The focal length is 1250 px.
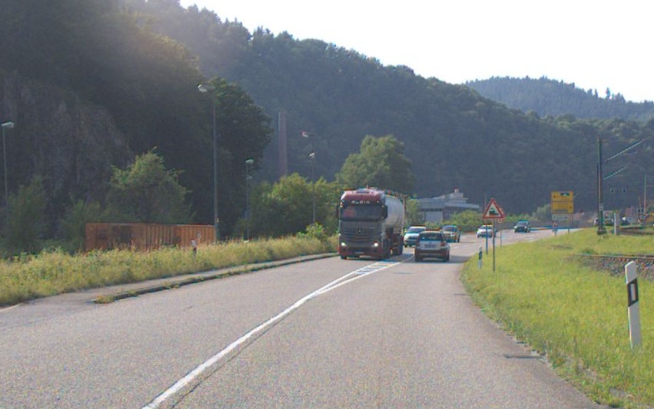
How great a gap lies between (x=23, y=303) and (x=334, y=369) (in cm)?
1386

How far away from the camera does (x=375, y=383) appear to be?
13160 millimetres

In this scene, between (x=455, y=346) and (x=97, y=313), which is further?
(x=97, y=313)

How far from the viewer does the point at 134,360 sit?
1525cm

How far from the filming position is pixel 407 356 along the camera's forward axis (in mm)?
16200

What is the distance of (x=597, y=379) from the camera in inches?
502

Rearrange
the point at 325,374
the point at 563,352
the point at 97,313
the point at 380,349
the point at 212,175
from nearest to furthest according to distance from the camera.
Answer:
the point at 325,374, the point at 563,352, the point at 380,349, the point at 97,313, the point at 212,175

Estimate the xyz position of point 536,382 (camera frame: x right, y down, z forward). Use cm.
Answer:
(224, 181, 1320)

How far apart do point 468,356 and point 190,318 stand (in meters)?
7.85

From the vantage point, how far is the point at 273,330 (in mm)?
19977

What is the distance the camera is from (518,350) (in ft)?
55.7

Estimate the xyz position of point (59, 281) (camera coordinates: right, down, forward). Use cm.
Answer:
(-647, 178, 3050)

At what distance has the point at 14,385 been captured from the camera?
12728 mm

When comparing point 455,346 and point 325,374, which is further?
point 455,346

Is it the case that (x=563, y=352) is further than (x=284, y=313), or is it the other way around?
(x=284, y=313)

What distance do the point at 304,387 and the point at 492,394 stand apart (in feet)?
6.35

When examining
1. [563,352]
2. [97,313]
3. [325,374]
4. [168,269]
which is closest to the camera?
[325,374]

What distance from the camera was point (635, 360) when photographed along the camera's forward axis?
42.0 ft

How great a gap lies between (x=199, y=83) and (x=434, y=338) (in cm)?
4337

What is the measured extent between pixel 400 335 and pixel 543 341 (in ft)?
9.48

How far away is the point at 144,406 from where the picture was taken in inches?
445

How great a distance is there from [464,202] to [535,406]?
113ft

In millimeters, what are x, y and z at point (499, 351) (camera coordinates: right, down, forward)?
(2348, 1910, 16881)
